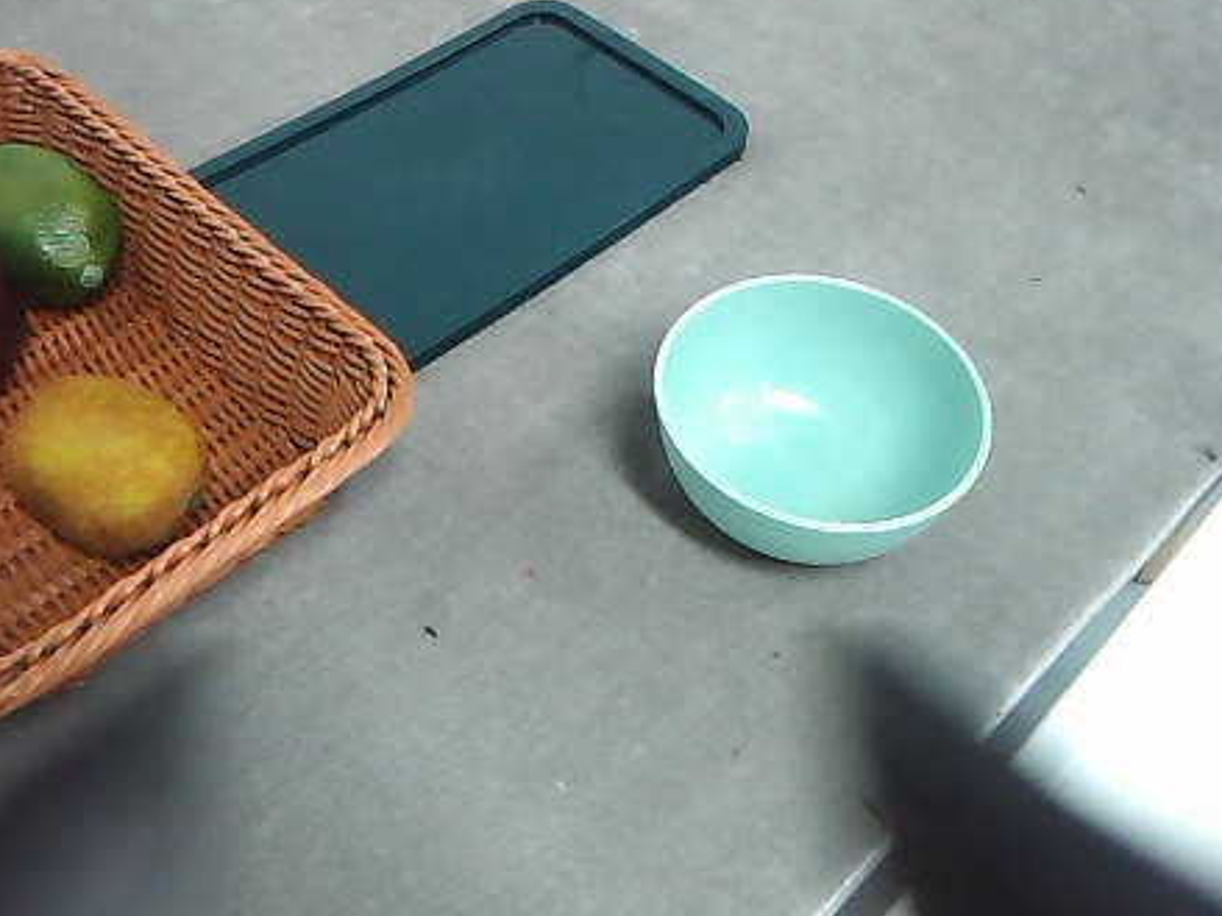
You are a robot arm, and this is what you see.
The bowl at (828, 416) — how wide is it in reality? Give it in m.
That'd be about 0.121 meters.
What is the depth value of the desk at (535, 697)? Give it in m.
I'd estimate 0.430 meters.
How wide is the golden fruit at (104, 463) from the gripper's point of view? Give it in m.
Just about 0.067 meters.
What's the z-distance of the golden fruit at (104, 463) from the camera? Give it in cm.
Somewhere near 42.7 centimeters.
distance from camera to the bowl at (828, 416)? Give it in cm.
Somewhere near 50.7 centimeters.
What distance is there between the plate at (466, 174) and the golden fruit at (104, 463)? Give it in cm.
My estimate is 24.7 centimeters.
